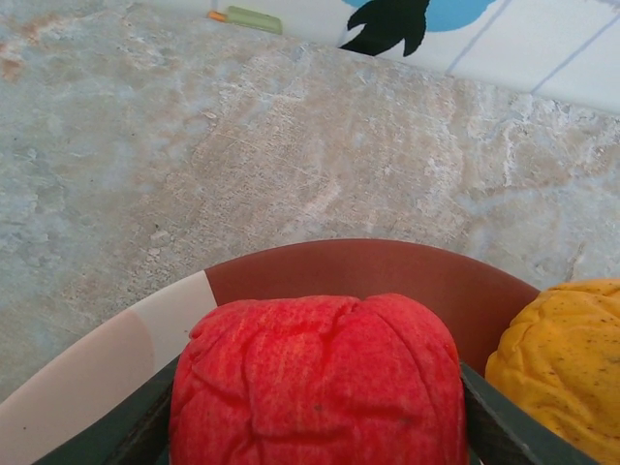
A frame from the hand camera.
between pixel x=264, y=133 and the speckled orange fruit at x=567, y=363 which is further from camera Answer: Pixel x=264, y=133
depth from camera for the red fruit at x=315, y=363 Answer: Approx. 0.066 m
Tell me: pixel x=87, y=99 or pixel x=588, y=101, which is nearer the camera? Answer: Pixel x=87, y=99
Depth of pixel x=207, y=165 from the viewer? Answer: Approx. 0.130 m
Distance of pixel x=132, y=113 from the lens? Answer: Approx. 0.129 m
